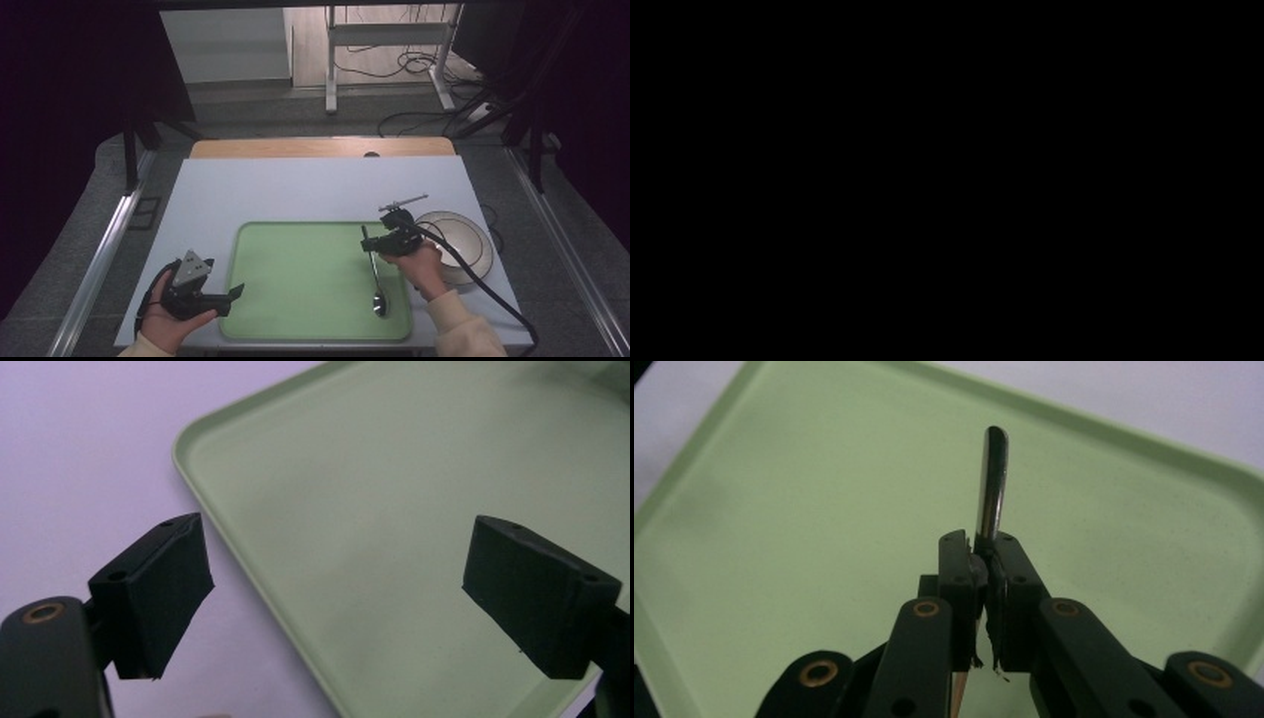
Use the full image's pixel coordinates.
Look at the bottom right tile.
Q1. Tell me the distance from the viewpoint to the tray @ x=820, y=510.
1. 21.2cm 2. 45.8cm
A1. 1

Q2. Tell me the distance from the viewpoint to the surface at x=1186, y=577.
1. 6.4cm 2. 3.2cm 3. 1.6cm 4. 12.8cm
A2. 4

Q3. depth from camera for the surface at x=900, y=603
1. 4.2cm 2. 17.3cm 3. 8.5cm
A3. 2

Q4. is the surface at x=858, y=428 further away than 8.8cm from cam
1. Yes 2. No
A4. 1

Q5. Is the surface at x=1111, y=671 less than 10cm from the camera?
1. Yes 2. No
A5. 1

